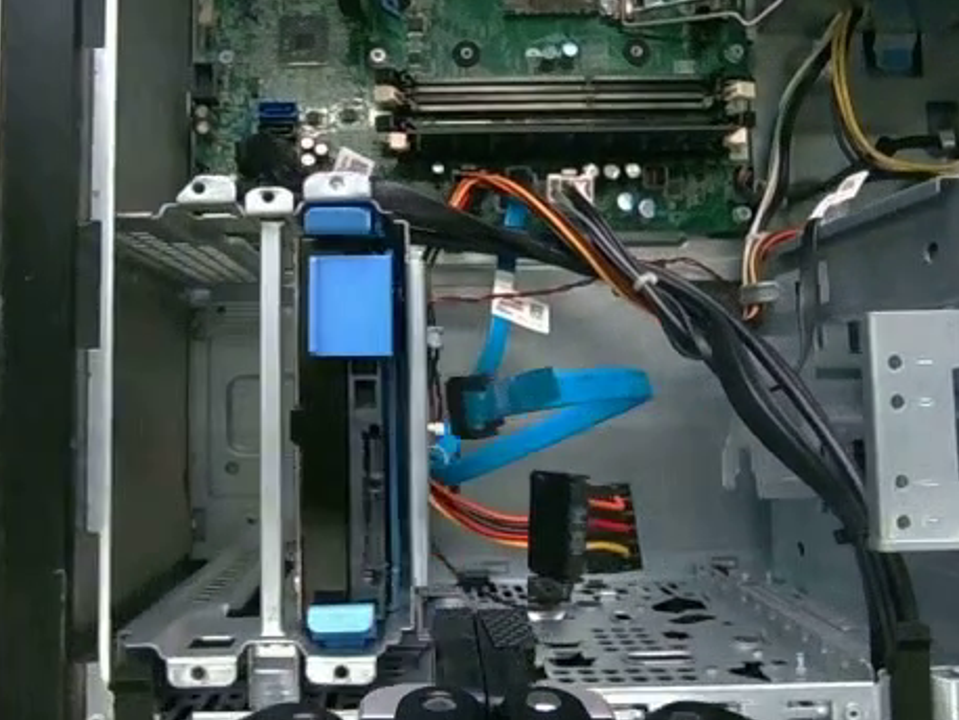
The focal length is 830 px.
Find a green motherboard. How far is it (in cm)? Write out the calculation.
Location: (472, 5)
Opposite edges: (195, 26), (742, 26)
Span in pixels = 742 − 195 = 547 px
Actual span ≈ 24.0 cm
Distance from the camera = focal length × actual span ÷ span in pixels = 830 × 24.0 ÷ 547 = 36.4 cm
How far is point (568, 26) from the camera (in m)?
0.366
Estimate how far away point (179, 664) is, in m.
0.207
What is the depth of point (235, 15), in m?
0.365
